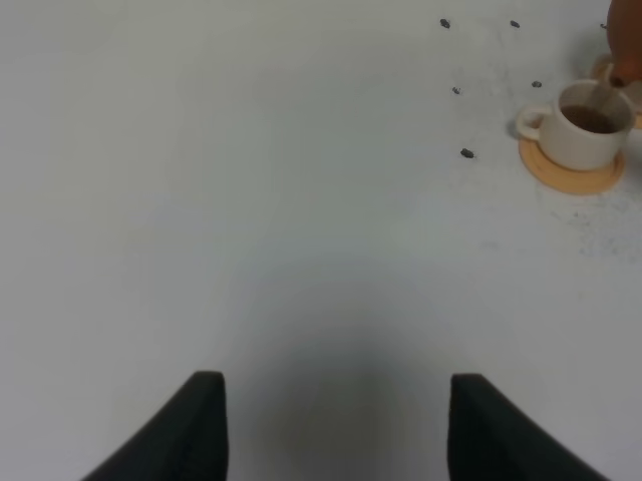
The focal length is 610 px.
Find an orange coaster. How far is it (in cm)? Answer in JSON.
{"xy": [578, 182], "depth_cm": 42.4}
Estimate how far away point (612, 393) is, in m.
0.348
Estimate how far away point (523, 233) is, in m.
0.403
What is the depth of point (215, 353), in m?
0.346
